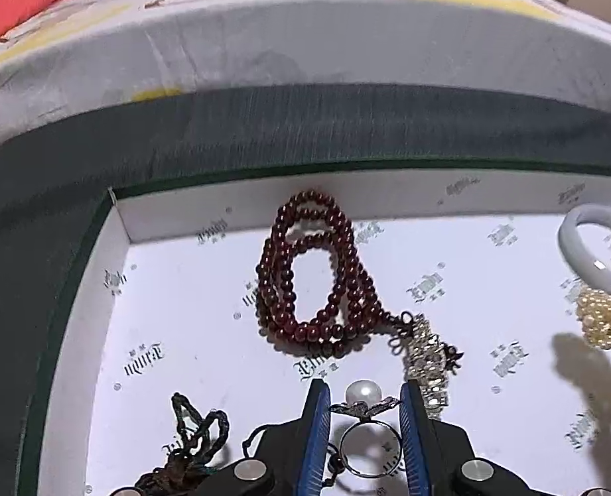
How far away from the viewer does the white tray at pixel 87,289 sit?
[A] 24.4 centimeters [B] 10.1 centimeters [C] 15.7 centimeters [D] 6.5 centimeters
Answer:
C
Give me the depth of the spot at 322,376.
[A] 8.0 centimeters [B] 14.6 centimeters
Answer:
B
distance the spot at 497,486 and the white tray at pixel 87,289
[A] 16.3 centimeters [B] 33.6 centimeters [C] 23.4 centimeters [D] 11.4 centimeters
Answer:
A
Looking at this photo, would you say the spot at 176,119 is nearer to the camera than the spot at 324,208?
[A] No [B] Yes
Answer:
A
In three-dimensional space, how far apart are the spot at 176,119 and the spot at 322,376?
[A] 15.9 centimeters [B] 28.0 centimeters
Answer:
B
